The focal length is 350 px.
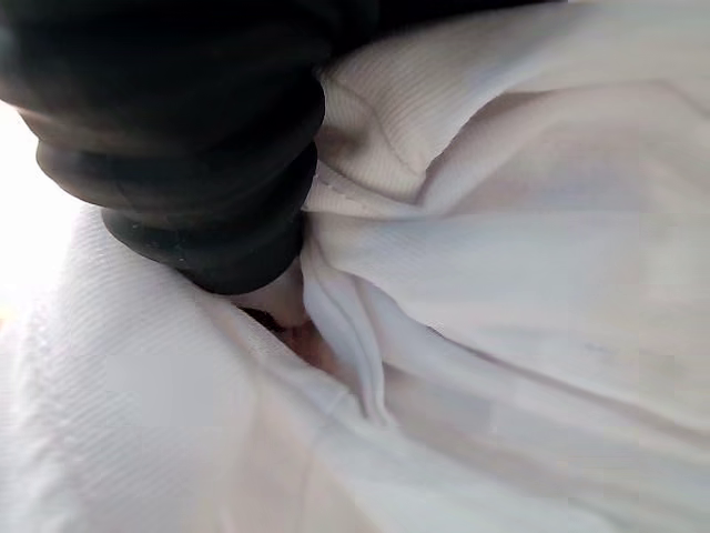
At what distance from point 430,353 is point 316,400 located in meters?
0.029

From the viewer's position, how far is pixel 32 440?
2.45 inches

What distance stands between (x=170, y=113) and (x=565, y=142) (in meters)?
0.066

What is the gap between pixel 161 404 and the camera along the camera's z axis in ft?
0.228

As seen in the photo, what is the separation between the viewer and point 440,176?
0.211ft

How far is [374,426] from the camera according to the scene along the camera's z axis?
0.084 meters

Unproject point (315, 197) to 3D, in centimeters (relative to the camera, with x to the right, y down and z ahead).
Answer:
(-0.5, -1.6, 6.7)

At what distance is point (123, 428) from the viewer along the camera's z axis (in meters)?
0.067

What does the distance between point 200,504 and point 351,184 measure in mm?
73

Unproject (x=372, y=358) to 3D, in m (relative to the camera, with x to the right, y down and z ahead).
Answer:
(0.007, 0.018, 0.082)

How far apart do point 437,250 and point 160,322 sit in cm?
5.5

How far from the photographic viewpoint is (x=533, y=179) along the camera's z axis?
2.57 inches

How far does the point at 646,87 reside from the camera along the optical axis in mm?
61

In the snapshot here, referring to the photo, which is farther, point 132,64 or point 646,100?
point 646,100

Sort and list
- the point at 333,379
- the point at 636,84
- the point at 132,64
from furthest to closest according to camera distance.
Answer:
1. the point at 333,379
2. the point at 636,84
3. the point at 132,64

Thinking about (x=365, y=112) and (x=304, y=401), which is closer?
(x=365, y=112)

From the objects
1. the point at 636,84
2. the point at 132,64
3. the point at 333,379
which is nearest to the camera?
the point at 132,64

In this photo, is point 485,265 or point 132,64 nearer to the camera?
point 132,64

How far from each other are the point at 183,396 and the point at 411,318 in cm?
5.0

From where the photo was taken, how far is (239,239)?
0.060 m

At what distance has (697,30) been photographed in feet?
0.200

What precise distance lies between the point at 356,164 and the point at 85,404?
0.068 meters

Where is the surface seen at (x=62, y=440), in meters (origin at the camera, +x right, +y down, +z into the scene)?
(-0.051, 0.029, 0.063)
